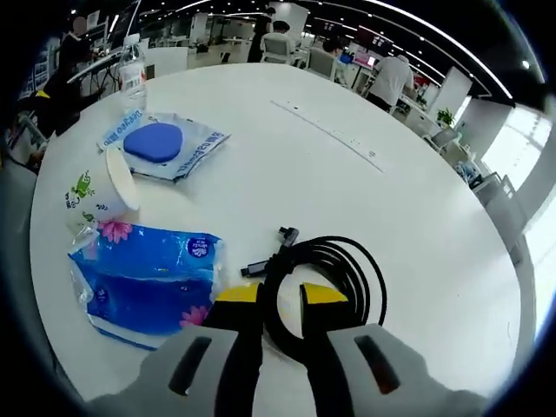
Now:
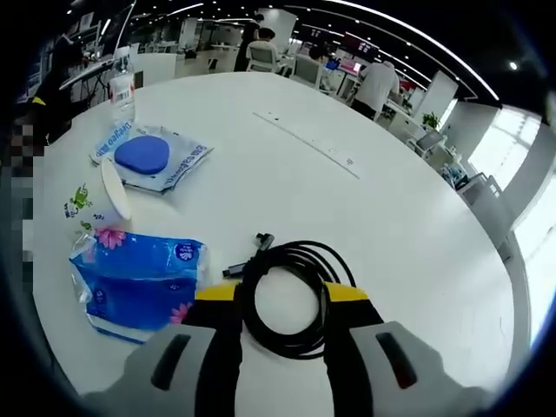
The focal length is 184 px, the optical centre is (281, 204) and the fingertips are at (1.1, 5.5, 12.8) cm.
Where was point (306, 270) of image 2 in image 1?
[333, 269]
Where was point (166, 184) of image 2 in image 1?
[178, 172]
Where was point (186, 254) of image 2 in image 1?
[200, 249]
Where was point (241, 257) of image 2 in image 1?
[262, 254]
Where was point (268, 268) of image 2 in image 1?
[292, 267]
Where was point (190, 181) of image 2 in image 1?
[205, 170]
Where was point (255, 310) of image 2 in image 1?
[277, 312]
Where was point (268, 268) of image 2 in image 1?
[293, 267]
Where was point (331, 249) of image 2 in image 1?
[360, 246]
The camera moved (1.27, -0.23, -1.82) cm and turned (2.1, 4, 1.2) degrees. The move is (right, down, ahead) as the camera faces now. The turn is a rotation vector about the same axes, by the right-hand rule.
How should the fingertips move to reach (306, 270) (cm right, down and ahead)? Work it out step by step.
Match in image 1: (333, 269)
Lens distortion: too large to triangulate
Estimated depth: about 17.7 cm
Right of the camera: about 2.5 cm
Down from the camera: about 6.7 cm
Offset = (right, down, depth) - fingertips = (2.5, 6.7, 17.7) - (1.1, 5.5, 12.8) = (1.4, 1.2, 4.9) cm
Between the fingers? no
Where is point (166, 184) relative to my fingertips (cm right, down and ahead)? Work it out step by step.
Match in image 1: (178, 172)
Lens distortion: too large to triangulate
Estimated depth: about 18.7 cm
Right of the camera: about -13.7 cm
Down from the camera: about -2.4 cm
Offset = (right, down, depth) - fingertips = (-13.7, -2.4, 18.7) - (1.1, 5.5, 12.8) = (-14.8, -7.9, 5.9) cm
Between the fingers? no
